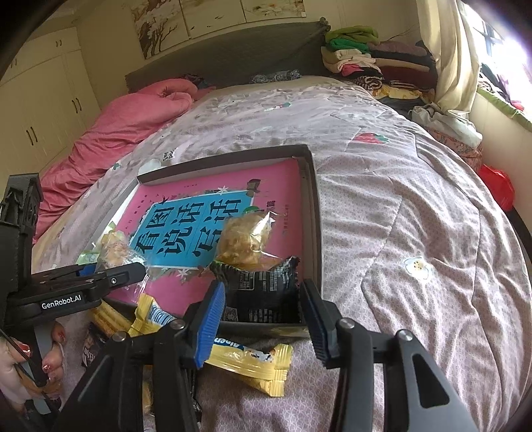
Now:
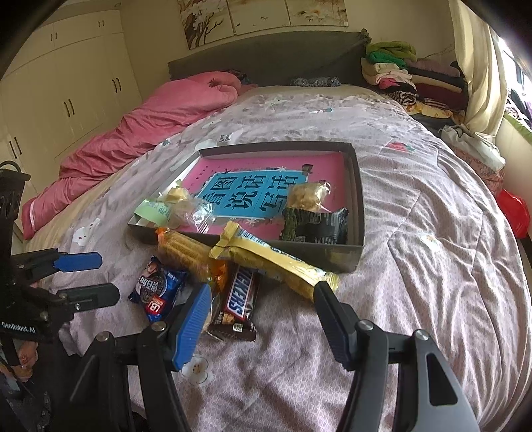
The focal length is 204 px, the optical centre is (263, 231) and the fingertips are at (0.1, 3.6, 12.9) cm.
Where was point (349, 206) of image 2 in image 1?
[306, 239]
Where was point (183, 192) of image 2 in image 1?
[117, 236]
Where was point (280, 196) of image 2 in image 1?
[218, 231]
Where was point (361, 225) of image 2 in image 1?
[319, 271]
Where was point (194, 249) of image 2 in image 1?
[117, 323]
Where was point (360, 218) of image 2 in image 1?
[318, 260]
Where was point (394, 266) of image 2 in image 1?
[370, 321]
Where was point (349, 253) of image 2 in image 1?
[299, 330]
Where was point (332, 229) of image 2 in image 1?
[272, 296]
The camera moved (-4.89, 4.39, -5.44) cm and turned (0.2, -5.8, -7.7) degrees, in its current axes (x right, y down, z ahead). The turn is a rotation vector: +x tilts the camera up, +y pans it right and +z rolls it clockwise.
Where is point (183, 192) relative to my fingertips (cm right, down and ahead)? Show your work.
In image 1: (117, 236)
Lens distortion: too large to triangulate
Estimated depth ≈ 29.1 cm
Right of the camera ≈ -12.3 cm
Down from the camera ≈ -6.1 cm
From the fingertips = (right, down, depth) - fingertips = (-12.3, -6.1, 29.1) - (0.1, 3.6, 12.9) = (-12.4, -9.7, 16.2) cm
Would closing now pinch that exact spot? no
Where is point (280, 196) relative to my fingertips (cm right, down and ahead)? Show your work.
In image 1: (218, 231)
Lens distortion: small
With the camera's turn undone = (218, 231) rotated by (-0.2, 5.8, 7.7) degrees = (240, 227)
Shift in x = 240 - 280 = -40 px
Pixels from centre = 240 - 263 = -23 px
Depth = (focal length × move right - pixels from centre × move ahead) / shift = (204 × (-4.89) - (-23) × (-5.44)) / (-40) = (-997.56 - 125.12) / (-40) = -1122.68 / (-40) = 28.1 cm
Right of the camera ≈ 2.3 cm
Down from the camera ≈ -5.0 cm
From the fingertips = (right, down, depth) - fingertips = (2.3, -5.0, 28.1) - (0.1, 3.6, 12.9) = (2.2, -8.6, 15.2) cm
Would closing now pinch that exact spot? no
